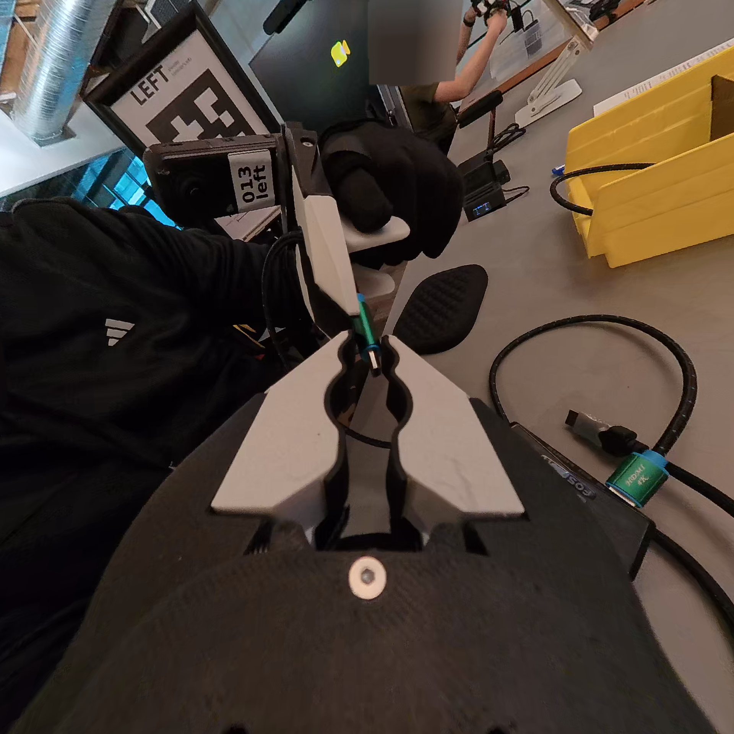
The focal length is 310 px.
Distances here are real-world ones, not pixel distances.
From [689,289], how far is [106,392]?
0.555 metres

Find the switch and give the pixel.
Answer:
(588, 512)

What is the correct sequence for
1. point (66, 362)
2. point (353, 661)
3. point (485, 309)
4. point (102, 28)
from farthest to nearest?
1. point (102, 28)
2. point (485, 309)
3. point (66, 362)
4. point (353, 661)

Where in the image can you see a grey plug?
(583, 431)

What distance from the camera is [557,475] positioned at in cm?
7.1

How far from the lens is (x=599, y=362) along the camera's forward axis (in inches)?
11.30

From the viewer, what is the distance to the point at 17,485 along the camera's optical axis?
0.236 meters

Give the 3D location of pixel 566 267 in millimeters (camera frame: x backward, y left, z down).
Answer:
(-397, -257, -129)

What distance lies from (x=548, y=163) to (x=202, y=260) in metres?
0.716

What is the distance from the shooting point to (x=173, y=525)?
0.060 metres

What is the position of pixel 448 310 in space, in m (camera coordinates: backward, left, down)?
(-0.439, -0.116, -0.081)

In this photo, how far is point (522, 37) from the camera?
129.1 centimetres

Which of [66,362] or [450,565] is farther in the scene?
[66,362]

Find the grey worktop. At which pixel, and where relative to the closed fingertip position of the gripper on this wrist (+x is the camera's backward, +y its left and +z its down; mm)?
(536, 286), offset (-251, -222, -91)

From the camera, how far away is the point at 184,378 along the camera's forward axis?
34.3cm

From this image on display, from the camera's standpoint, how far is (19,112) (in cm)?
327.5

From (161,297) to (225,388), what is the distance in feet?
0.413

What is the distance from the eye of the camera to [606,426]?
22.9 centimetres

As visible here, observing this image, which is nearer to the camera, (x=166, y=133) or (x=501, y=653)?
(x=501, y=653)

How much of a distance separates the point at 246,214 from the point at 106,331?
0.449 metres

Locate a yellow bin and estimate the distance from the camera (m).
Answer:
[653, 171], 0.270 m
